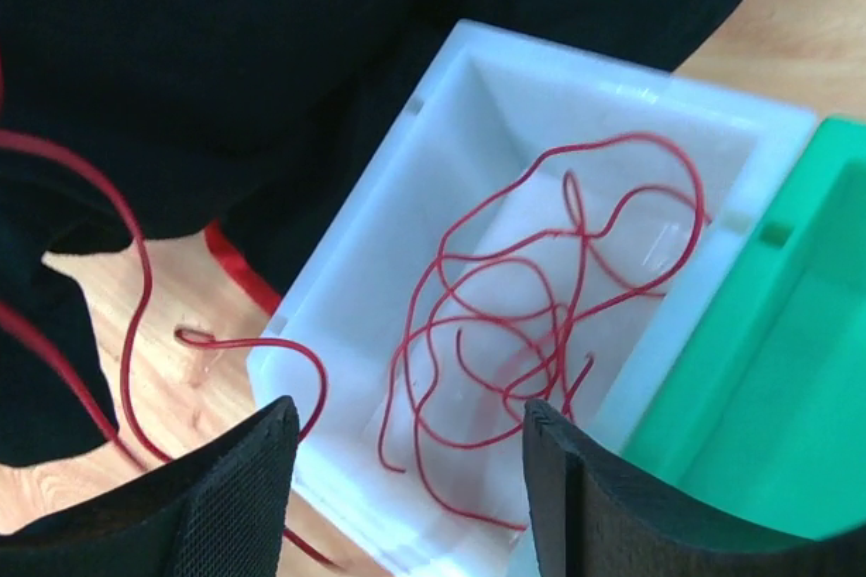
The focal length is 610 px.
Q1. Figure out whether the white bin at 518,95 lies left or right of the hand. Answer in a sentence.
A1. To reach the white bin at 518,95, the hand has to go right.

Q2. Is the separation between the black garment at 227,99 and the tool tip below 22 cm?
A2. yes

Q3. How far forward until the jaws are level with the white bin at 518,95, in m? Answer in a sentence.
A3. Counting only the direction the gripper points, the white bin at 518,95 is ahead of the jaw tips by 0.123 m.

